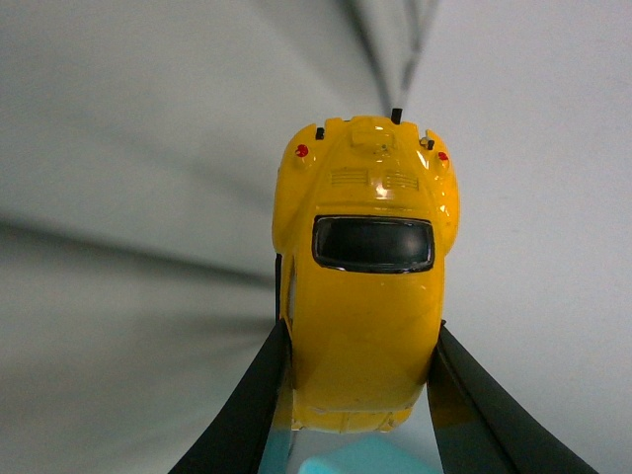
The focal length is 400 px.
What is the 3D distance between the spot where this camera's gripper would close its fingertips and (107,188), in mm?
96

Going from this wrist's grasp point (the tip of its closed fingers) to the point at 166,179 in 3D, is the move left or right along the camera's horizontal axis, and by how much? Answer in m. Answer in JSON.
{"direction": "left", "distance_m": 0.068}

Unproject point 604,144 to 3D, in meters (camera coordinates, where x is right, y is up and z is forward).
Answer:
(0.228, 0.077, 0.307)

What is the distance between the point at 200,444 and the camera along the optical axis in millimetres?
62

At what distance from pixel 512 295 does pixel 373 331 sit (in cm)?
28.1

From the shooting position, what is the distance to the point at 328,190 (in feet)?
0.286

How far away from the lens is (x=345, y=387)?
0.088 meters

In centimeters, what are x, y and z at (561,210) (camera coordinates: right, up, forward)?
(19.8, 2.6, 31.4)

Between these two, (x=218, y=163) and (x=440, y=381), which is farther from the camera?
(x=218, y=163)

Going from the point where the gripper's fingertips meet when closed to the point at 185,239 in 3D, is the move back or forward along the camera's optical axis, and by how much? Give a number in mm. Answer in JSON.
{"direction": "forward", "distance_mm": 74}

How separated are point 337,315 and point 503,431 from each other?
0.036 m

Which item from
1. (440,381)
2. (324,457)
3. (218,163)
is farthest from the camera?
(324,457)

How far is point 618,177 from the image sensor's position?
30.0cm

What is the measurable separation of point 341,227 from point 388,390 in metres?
0.038

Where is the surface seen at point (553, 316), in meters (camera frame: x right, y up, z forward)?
(0.186, -0.058, 0.306)

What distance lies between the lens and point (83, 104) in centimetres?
12.1

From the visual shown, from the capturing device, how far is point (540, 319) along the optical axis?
31.0 cm

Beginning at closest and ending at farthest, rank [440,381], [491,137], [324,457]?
[440,381]
[324,457]
[491,137]

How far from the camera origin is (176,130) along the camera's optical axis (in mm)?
153

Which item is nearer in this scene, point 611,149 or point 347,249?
point 347,249

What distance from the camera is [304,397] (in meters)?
0.090

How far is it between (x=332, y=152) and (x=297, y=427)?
0.069m

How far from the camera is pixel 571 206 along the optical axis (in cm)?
31.2

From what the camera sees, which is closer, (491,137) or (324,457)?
(324,457)

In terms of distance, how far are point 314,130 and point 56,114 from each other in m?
0.079

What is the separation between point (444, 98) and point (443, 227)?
323 mm

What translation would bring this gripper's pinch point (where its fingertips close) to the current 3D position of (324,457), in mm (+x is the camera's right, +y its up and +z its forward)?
(-3, -130, 174)
